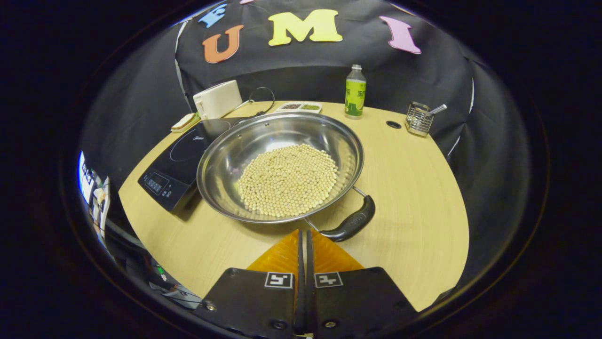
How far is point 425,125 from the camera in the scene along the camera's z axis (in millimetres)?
338

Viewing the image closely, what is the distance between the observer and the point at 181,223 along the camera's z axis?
0.685 feet

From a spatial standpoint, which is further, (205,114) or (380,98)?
(380,98)

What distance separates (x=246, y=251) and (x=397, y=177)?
313mm

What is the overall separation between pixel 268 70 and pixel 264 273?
0.832 meters

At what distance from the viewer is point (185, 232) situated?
196mm

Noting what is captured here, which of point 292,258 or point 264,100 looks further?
point 264,100

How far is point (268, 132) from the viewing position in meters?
0.312

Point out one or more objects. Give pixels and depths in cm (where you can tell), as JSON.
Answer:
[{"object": "steel pot", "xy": [244, 141], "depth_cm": 29.6}, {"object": "green bottle", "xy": [354, 91], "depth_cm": 37.6}, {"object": "white toaster", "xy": [216, 99], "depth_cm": 47.4}, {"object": "small tray", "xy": [298, 107], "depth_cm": 51.4}, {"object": "wooden table", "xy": [414, 197], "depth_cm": 22.6}, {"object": "wire holder", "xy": [417, 119]}]

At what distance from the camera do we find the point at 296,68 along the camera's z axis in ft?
1.806

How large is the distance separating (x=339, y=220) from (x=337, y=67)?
69.8cm

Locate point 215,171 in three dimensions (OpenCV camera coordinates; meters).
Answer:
(-0.152, -0.004, 0.234)

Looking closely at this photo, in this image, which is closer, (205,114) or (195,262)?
(195,262)

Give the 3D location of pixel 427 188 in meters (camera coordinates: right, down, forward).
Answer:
(0.263, 0.036, 0.234)

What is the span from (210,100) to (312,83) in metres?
0.468

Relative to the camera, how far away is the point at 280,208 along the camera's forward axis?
221mm

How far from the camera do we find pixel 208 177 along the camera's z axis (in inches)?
8.38

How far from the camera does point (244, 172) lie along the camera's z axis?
27.8 centimetres
